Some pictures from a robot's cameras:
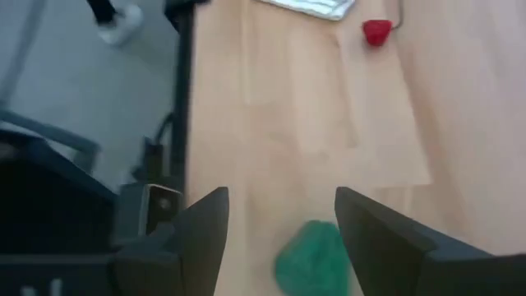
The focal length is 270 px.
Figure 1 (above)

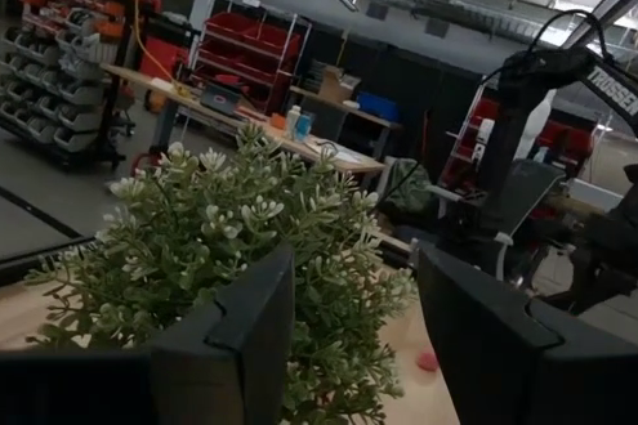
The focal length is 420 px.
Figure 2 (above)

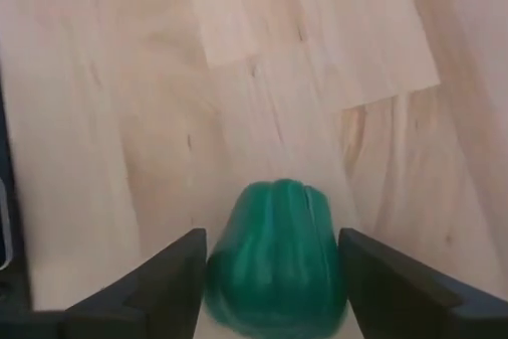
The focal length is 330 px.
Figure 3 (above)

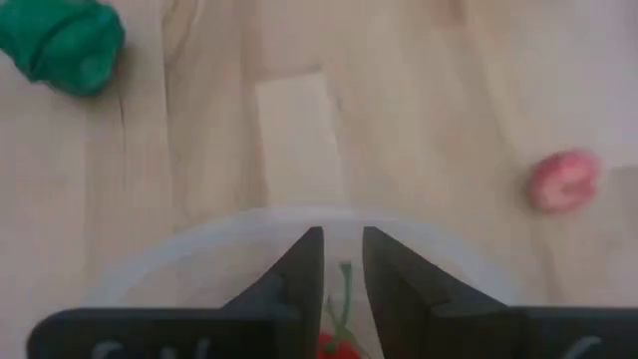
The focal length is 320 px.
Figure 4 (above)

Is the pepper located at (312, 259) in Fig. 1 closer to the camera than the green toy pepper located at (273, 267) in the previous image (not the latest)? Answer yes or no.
no
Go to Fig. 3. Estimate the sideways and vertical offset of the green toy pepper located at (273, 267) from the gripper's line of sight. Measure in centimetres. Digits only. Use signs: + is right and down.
-0.2, 0.2
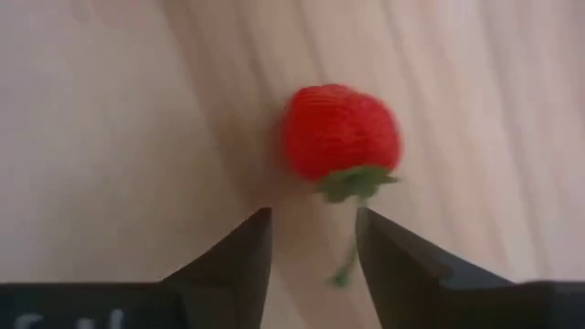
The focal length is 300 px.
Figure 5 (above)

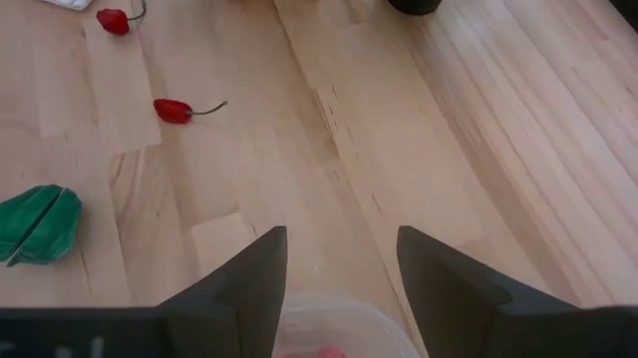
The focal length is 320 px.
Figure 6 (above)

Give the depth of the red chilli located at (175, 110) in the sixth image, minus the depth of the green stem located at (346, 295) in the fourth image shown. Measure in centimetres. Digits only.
11.8
